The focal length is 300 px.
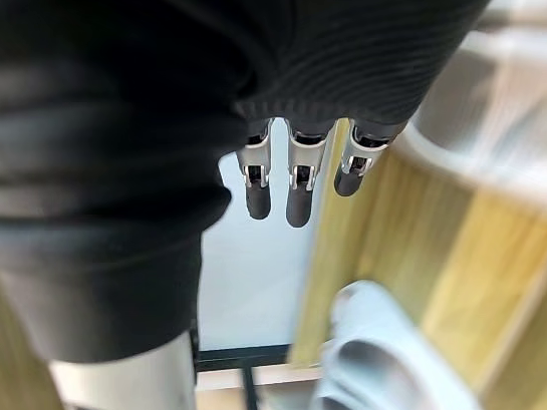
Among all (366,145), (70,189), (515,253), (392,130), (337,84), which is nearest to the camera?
(70,189)

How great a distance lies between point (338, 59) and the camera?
0.062m

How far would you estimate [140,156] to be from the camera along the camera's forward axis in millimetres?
46

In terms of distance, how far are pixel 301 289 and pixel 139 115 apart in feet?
1.522

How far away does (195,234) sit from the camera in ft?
0.184

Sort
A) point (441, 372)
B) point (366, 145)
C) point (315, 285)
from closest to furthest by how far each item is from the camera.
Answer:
point (366, 145), point (441, 372), point (315, 285)

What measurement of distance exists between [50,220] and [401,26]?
0.219 feet

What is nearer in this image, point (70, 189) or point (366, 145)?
point (70, 189)

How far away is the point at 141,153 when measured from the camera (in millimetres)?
46

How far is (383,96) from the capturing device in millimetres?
75

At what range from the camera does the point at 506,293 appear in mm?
230

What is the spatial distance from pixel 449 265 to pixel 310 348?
0.985 feet

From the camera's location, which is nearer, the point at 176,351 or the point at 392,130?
the point at 176,351

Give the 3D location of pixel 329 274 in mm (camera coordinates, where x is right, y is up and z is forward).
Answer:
(85, -105, 452)

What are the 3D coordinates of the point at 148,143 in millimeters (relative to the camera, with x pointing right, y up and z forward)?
(-19, 9, 46)

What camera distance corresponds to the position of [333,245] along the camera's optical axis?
1.427 ft

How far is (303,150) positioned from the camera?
13.5 centimetres

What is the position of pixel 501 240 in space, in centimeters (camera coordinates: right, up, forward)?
(18.1, -2.8, 23.6)

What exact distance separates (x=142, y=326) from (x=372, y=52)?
6.8 centimetres

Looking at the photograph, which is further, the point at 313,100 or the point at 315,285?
the point at 315,285

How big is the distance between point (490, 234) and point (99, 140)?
0.950 feet

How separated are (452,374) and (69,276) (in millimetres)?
336

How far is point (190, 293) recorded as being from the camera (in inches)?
2.37
